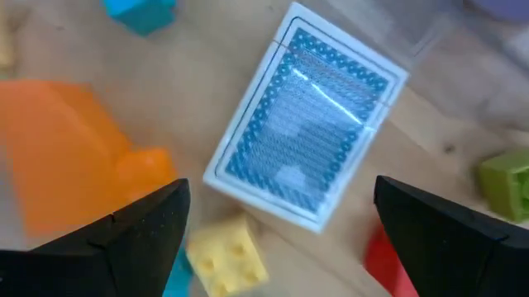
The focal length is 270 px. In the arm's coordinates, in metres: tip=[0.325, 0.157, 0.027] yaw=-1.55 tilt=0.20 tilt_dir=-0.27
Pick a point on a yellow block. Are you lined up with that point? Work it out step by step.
Yellow block: at (223, 260)
Where the gripper would land: (281, 174)
Gap right in the picture: about -0.029 m
Gap up in the picture: about -0.042 m
Picture right, in the arm's axes = (cos(yaw), sin(yaw)) = (cos(-1.55), sin(-1.55)) = (0.021, -1.000)
Picture up, in the arm's axes = (-sin(yaw), cos(yaw)) = (1.000, 0.021)
Move = gap right * picture right + gap up * picture up = -0.029 * (0.021, -1.000) + (-0.042) * (1.000, 0.021) = (-0.043, 0.028) m
Target = tip + move = (0.325, 0.157) + (-0.043, 0.028) = (0.282, 0.185) m
Length of the move = sqrt((-0.043)^2 + 0.028^2) = 0.051 m
Lined up (within 0.02 m)? 0.051 >= 0.02, so no
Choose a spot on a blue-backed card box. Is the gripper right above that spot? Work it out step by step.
Blue-backed card box: at (306, 135)
Where the gripper would land: (281, 174)
Gap right in the picture: about 0.012 m
Gap up in the picture: about 0.020 m
Picture right, in the arm's axes = (cos(yaw), sin(yaw)) = (cos(-1.55), sin(-1.55)) = (0.021, -1.000)
Picture up, in the arm's axes = (-sin(yaw), cos(yaw)) = (1.000, 0.021)
Move = gap right * picture right + gap up * picture up = 0.012 * (0.021, -1.000) + 0.020 * (1.000, 0.021) = (0.020, -0.012) m
Target = tip + move = (0.325, 0.157) + (0.020, -0.012) = (0.345, 0.145) m
Length of the move = sqrt(0.020^2 + (-0.012)^2) = 0.023 m
Lined up (within 0.02 m)? 0.023 >= 0.02, so no
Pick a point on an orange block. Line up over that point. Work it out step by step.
Orange block: at (67, 165)
Where the gripper would land: (281, 174)
Gap right in the picture: about -0.091 m
Gap up in the picture: about 0.011 m
Picture right, in the arm's axes = (cos(yaw), sin(yaw)) = (cos(-1.55), sin(-1.55)) = (0.021, -1.000)
Picture up, in the arm's axes = (-sin(yaw), cos(yaw)) = (1.000, 0.021)
Move = gap right * picture right + gap up * picture up = -0.091 * (0.021, -1.000) + 0.011 * (1.000, 0.021) = (0.009, 0.091) m
Target = tip + move = (0.325, 0.157) + (0.009, 0.091) = (0.334, 0.248) m
Length of the move = sqrt(0.009^2 + 0.091^2) = 0.091 m
Lined up before the move (within 0.02 m)? 0.091 >= 0.02, so no
